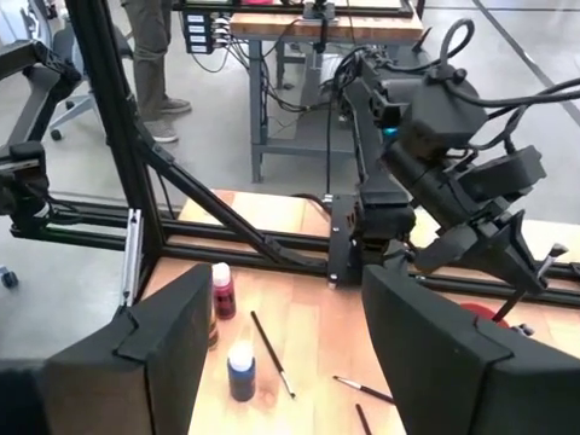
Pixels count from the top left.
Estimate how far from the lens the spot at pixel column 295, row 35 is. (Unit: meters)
Around 1.6 m.

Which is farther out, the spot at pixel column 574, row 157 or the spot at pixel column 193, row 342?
My answer is the spot at pixel column 574, row 157.

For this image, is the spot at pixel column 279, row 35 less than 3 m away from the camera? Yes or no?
Yes

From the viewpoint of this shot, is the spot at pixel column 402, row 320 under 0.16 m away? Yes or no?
Yes

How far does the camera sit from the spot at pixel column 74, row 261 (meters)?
The camera is 1.7 m from the spot at pixel column 74, row 261.

